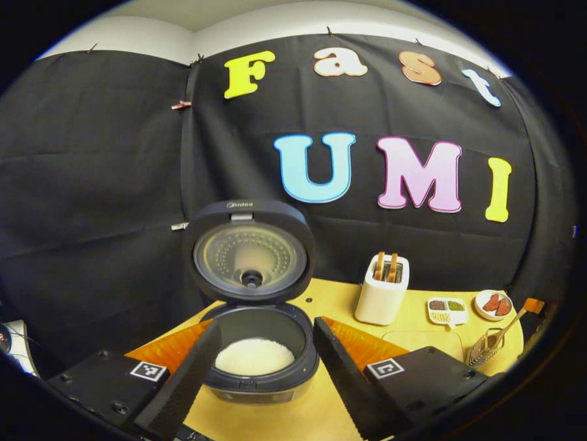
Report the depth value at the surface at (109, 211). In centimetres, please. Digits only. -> 55.4
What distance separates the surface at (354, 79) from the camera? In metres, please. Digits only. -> 0.638
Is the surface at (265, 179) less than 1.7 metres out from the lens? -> yep
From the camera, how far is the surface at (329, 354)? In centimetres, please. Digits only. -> 9.8
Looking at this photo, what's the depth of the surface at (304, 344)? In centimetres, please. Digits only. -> 30.4
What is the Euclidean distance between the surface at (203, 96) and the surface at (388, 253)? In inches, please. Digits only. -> 48.6
